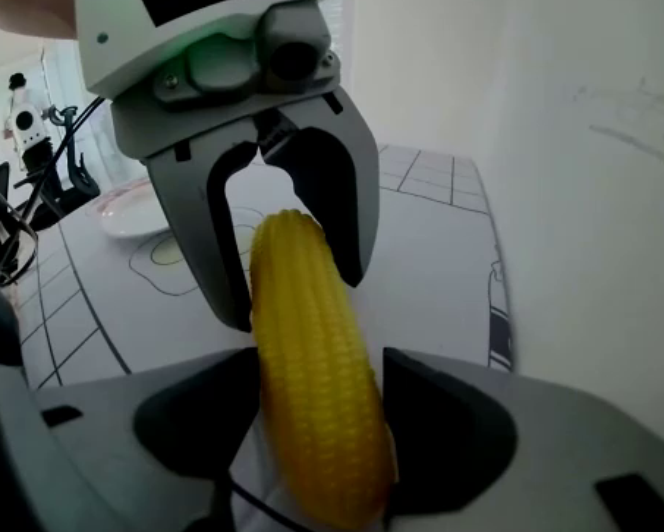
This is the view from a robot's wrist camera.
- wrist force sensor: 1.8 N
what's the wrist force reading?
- The wrist force sensor reads 1.8 N.
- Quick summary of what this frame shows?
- Two grey robot grippers with black pads are at a yellow corn cob over a white table with black line drawings, with a plate and another robot arm in the background.
- Between the plate at (129, 217) and the surface at (244, 178), how far is it? No need to be exact. Answer in a sentence.
- I get 17 cm.
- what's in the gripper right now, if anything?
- A yellow corn cob
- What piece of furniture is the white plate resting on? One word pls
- Table
